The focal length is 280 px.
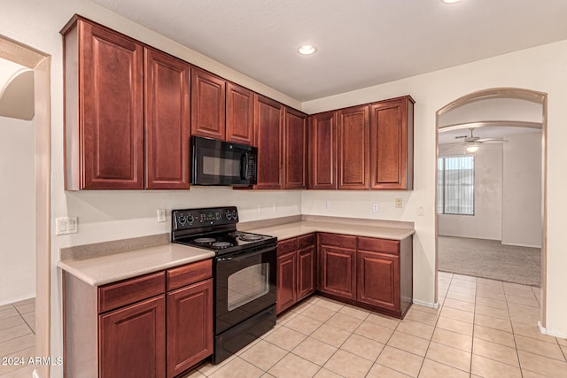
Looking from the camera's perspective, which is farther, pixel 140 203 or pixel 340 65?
pixel 340 65

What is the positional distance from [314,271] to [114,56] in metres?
2.96

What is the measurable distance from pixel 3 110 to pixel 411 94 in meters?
4.78

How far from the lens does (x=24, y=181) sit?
11.7ft

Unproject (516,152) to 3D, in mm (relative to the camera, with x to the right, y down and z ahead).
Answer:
(5792, -901, 6969)

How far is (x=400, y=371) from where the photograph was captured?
217 cm

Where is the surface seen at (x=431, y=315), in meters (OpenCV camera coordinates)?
(1.64, 1.41, 3.12)

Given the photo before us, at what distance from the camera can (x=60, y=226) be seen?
1945 millimetres

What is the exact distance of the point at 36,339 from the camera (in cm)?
207

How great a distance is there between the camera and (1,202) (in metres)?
3.38

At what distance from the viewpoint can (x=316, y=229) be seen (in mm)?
3508

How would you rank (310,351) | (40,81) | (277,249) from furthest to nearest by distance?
(277,249) > (310,351) > (40,81)

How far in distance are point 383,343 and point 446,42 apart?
285 cm

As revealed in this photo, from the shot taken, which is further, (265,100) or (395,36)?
(265,100)

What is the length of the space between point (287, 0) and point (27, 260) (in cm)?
426

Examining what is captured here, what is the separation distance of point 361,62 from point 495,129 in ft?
17.5

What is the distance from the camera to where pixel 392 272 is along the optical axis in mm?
3002

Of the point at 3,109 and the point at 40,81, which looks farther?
the point at 3,109

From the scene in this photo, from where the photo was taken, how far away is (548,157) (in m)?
2.68

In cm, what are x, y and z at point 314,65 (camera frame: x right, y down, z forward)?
(34, -137, 313)

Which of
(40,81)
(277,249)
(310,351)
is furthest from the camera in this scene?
(277,249)

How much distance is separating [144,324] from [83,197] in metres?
1.03

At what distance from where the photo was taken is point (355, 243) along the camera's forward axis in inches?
128
